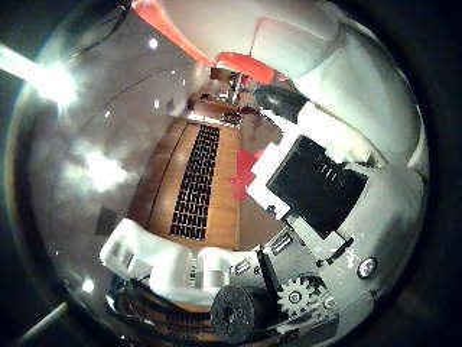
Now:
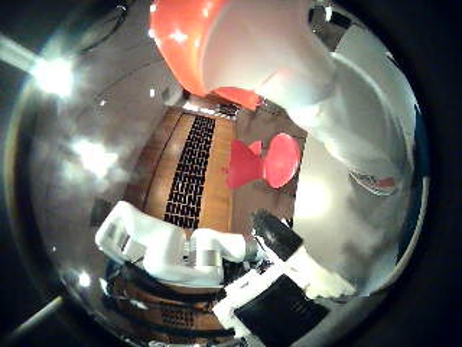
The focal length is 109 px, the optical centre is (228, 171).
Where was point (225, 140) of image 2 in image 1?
[231, 149]
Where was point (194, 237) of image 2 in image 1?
[201, 257]
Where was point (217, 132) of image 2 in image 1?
[222, 141]
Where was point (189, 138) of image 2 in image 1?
[195, 147]
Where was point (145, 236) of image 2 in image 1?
[150, 256]
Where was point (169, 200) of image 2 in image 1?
[176, 209]
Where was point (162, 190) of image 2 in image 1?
[169, 199]
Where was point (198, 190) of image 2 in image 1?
[205, 199]
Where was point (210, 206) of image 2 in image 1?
[217, 216]
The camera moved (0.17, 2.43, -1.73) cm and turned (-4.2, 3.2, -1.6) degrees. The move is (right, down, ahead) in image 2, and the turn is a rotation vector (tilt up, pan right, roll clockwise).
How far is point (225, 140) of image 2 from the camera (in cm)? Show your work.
In image 1: (231, 149)
Lens distortion: small
Corrected for the turn = (231, 149) rotated by (4.2, -3.2, 1.6) degrees = (226, 141)
Disparity in x = 226 - 225 = 1 px, too small to triangulate
Depth by eye ≈ 357.4 cm
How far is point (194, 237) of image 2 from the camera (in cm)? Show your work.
In image 1: (201, 257)
Lens distortion: too large to triangulate
Depth by eye ≈ 28.7 cm
